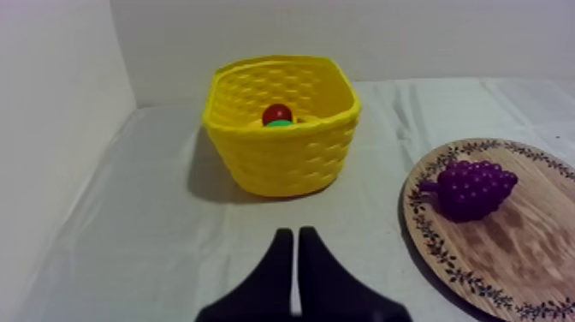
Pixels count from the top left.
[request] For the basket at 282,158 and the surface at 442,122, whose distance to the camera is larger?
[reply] That would be the surface at 442,122.
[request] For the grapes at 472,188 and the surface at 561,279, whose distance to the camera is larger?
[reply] That would be the grapes at 472,188.
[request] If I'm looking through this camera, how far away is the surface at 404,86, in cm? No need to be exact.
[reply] I'd estimate 66 centimetres.
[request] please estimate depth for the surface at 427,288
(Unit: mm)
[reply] 289 millimetres.
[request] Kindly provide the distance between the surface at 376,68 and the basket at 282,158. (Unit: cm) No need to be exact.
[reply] Roughly 43 centimetres.
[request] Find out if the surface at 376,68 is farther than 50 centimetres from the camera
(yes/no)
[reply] Yes
